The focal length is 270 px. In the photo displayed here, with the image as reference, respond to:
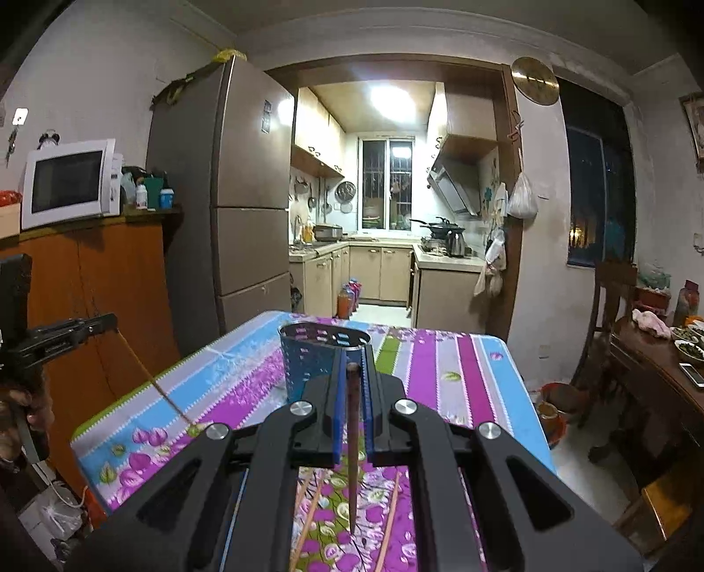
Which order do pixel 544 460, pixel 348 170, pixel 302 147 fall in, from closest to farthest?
1. pixel 544 460
2. pixel 302 147
3. pixel 348 170

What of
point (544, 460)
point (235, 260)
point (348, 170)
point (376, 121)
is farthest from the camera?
point (348, 170)

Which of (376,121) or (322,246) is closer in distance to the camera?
(322,246)

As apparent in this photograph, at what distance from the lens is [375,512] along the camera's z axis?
0.243m

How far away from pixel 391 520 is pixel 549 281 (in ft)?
5.275

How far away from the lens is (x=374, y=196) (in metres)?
3.610

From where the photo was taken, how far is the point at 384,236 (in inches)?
140.77

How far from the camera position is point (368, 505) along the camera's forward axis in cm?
25.4

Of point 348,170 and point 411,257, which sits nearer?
point 411,257

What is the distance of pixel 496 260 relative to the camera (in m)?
1.434

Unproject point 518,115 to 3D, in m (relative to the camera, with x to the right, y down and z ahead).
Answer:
(0.964, -1.034, 1.113)

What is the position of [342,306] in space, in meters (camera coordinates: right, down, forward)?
(-0.129, 0.170, 2.894)

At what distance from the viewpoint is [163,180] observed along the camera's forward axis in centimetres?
83.6

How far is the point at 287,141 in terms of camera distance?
4.181ft

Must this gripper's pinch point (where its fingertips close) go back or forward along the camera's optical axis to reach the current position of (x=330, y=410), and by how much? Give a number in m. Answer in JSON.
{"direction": "back", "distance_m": 0.056}

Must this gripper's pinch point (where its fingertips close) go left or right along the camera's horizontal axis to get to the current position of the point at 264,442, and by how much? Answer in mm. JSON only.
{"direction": "left", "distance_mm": 24}

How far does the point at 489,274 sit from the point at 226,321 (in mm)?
1437

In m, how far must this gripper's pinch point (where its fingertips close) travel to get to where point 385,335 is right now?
0.638

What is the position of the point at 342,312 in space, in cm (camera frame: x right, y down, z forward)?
(-12.4, 23.2, 289.6)

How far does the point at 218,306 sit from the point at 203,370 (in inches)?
20.83

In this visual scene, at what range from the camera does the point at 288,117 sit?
1.237 metres

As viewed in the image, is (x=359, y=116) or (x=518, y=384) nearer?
(x=518, y=384)

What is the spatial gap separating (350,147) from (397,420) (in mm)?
3896

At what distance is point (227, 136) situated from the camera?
0.854m

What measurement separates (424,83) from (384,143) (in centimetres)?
158.2

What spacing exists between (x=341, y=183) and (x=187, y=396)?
350.5 cm

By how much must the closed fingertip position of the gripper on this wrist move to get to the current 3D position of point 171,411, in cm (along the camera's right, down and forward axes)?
(-34.0, 18.7, 24.9)
